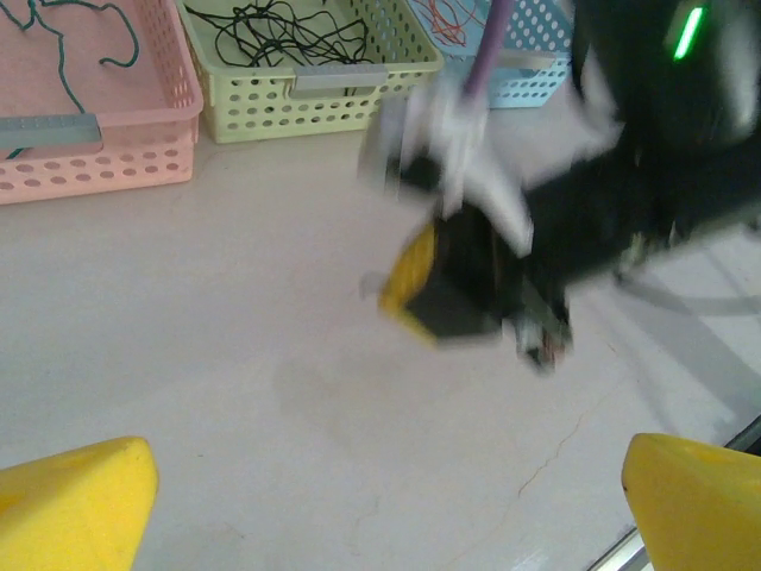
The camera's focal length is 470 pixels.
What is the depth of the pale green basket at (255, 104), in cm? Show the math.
Real span ≈ 20.0 cm
Edges: (197, 71), (438, 71)
Span in pixels = 438 - 197 = 241 px
Distance = focal length × real span / span in pixels = 470 × 20.0 / 241 = 39.0 cm
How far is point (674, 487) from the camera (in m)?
0.079
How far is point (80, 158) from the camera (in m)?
0.299
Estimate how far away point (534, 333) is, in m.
0.206
